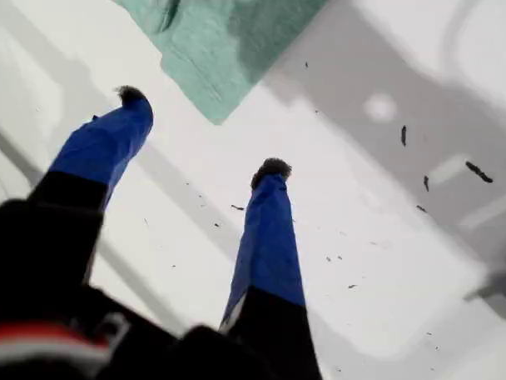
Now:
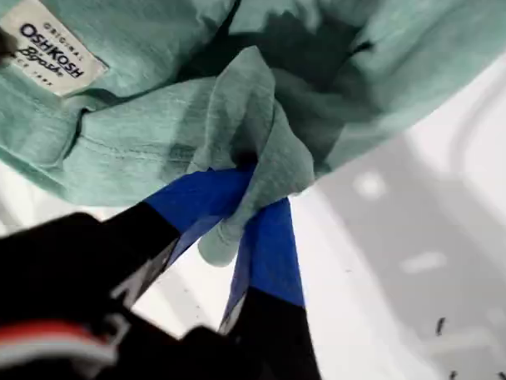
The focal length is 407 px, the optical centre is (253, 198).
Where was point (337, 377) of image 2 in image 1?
[327, 222]
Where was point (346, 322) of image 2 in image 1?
[323, 154]
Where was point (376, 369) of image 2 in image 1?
[359, 198]
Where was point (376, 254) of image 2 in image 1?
[334, 63]
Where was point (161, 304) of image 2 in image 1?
[162, 201]
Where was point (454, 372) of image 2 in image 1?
[428, 173]
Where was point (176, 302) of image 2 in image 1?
[174, 193]
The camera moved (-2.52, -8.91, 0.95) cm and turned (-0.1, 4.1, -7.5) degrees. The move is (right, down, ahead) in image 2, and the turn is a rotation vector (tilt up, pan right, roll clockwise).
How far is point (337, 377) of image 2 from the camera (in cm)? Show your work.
Match in image 1: (327, 222)
Lens distortion: small
Corrected for the turn = (327, 222) rotated by (0.1, -4.1, 7.5) degrees = (294, 229)
Parallax in y = 229 - 377 = -148 px
Pixels from centre = 229 - 198 = 31 px
Depth = (focal length · move down - pixels from centre · move ahead) / parallax = (407 · (-8.91) - 31 · 0.95) / (-148) = (-3626.37 - 29.45) / (-148) = -3655.82 / (-148) = 24.7 cm
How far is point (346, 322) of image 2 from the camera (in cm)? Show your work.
Match in image 1: (323, 154)
Lens distortion: small
Corrected for the turn = (323, 154) rotated by (0.1, -4.1, 7.5) degrees = (299, 161)
Parallax in y = 161 - 322 = -161 px
Pixels from centre = 161 - 198 = -37 px
Depth = (focal length · move down - pixels from centre · move ahead) / parallax = (407 · (-8.91) - (-37) · 0.95) / (-161) = (-3626.37 - (-35.15)) / (-161) = -3591.22 / (-161) = 22.3 cm
